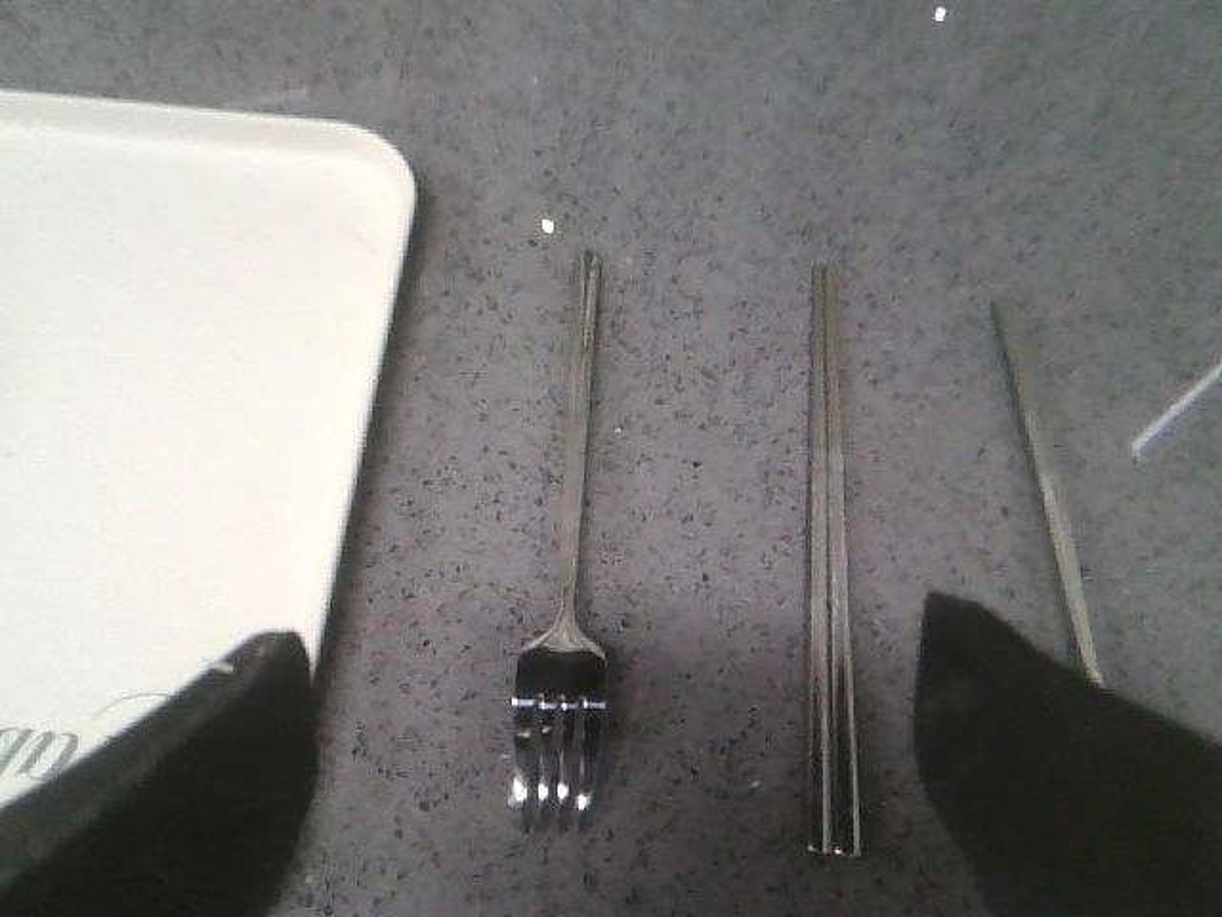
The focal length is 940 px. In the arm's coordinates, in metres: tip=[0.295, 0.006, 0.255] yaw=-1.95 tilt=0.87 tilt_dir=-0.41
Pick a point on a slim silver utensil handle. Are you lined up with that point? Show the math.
Slim silver utensil handle: pixel (833, 830)
Spot straight below the gripper: (608, 836)
Error right in the picture ≈ 0.058 m
Error up in the picture ≈ 0.001 m
Picture right, in the arm's axes = (cos(yaw), sin(yaw)) = (cos(-1.95), sin(-1.95)) = (-0.370, -0.929)
Picture up, in the arm's axes = (-sin(yaw), cos(yaw)) = (0.929, -0.370)
Move = error right × picture right + error up × picture up = 0.058 × (-0.370, -0.929) + 0.001 × (0.929, -0.370) = (-0.021, -0.054) m
Target = tip + move = (0.295, 0.006) + (-0.021, -0.054) = (0.274, -0.048) m
Length of the move = √((-0.021)² + (-0.054)²) = 0.058 m
Lined up (within 0.02 m)? 0.058 ≥ 0.02, so no
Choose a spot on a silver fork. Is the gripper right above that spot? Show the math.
Silver fork: pixel (558, 702)
Spot straight below the gripper: (608, 836)
Error right in the picture ≈ -0.013 m
Error up in the picture ≈ 0.032 m
Picture right, in the arm's axes = (cos(yaw), sin(yaw)) = (cos(-1.95), sin(-1.95)) = (-0.370, -0.929)
Picture up, in the arm's axes = (-sin(yaw), cos(yaw)) = (0.929, -0.370)
Move = error right × picture right + error up × picture up = -0.013 × (-0.370, -0.929) + 0.032 × (0.929, -0.370) = (0.035, 0.000) m
Target = tip + move = (0.295, 0.006) + (0.035, 0.000) = (0.330, 0.006) m
Length of the move = √(0.035² + 0.000²) = 0.035 m
Lined up (within 0.02 m)? 0.035 ≥ 0.02, so no
